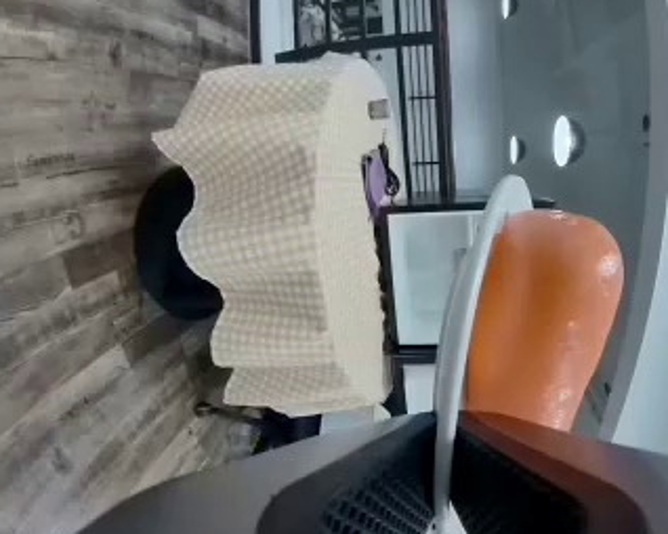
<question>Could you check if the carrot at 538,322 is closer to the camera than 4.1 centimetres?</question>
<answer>no</answer>
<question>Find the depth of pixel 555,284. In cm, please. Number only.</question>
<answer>9</answer>
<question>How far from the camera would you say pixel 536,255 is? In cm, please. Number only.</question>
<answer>9</answer>
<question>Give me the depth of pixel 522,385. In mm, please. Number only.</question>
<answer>91</answer>
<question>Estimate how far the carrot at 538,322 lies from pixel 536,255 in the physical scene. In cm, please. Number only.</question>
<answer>2</answer>
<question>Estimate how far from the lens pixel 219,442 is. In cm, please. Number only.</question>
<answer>120</answer>
